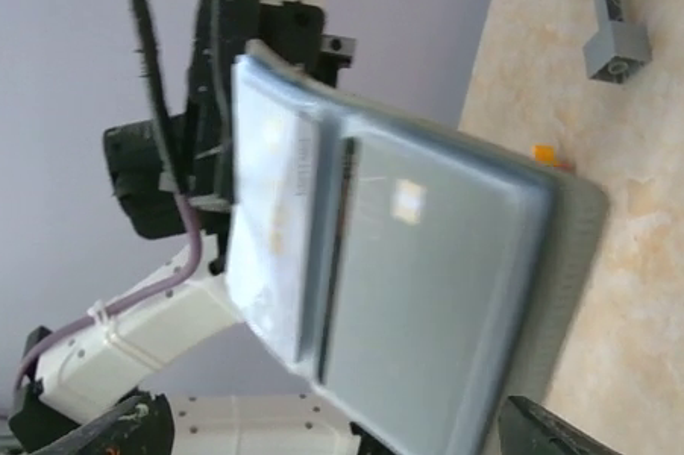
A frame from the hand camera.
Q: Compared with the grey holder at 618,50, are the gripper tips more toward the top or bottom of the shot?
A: The gripper tips are closer to the bottom edge than the grey holder at 618,50.
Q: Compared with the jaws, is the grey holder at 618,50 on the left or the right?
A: I'd say right.
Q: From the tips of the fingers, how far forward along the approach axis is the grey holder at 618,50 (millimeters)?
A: 359 millimeters.
